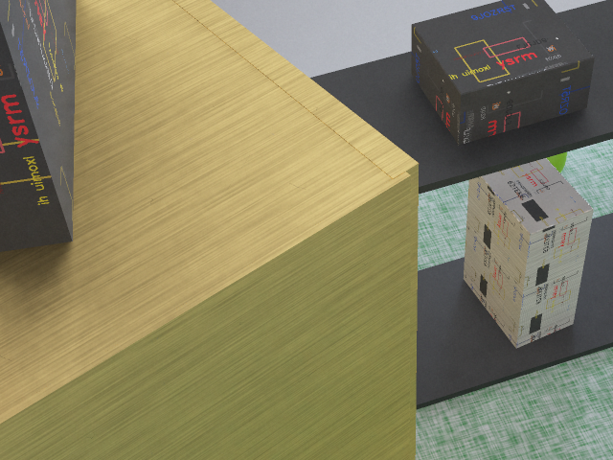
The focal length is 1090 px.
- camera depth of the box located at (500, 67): 84.3 cm
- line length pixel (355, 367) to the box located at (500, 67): 33.6 cm
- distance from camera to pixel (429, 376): 107.1 cm
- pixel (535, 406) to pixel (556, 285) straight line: 11.9 cm
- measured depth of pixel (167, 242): 50.9 cm
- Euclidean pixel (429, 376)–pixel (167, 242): 60.7 cm
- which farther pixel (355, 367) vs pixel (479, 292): Pixel (479, 292)
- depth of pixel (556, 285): 103.8 cm
